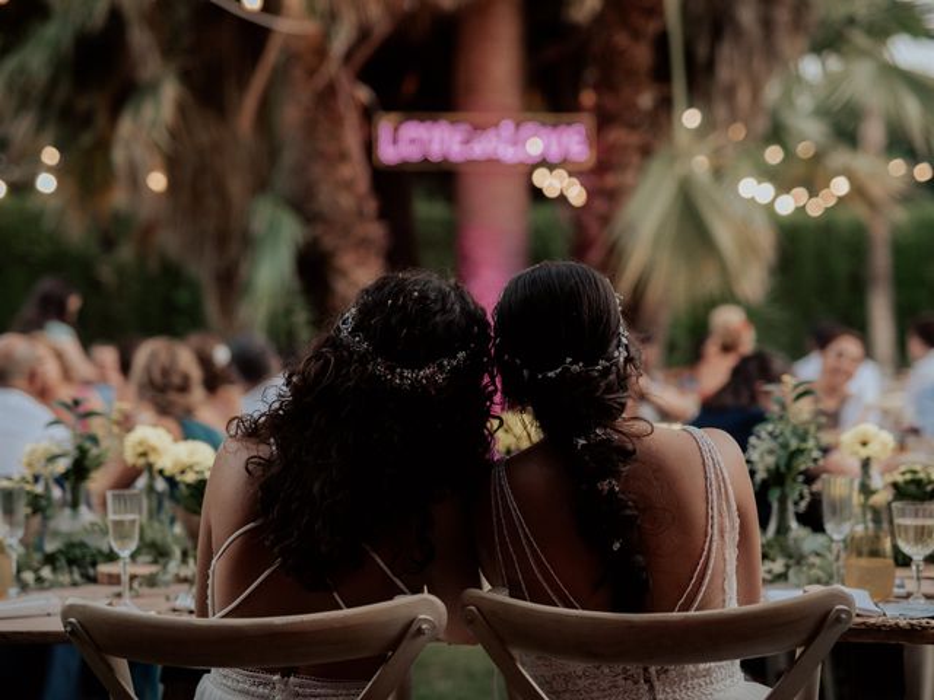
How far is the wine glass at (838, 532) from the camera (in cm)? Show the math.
Edge pixels: (837, 474), (840, 584)
Physical span ≈ 25.8 cm
Apparent span = √((840 - 837)² + (584 - 474)²) = 110 px
Focal length ≈ 1310 px
Depth = focal length × physical span / apparent span = 1310 × 25.8 / 110 = 307.3 cm
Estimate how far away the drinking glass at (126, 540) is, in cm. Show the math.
Edge pixels: (124, 489), (124, 605)
Physical span ≈ 26.9 cm
Apparent span = 605 - 489 = 116 px
Depth = focal length × physical span / apparent span = 1310 × 26.9 / 116 = 303.8 cm
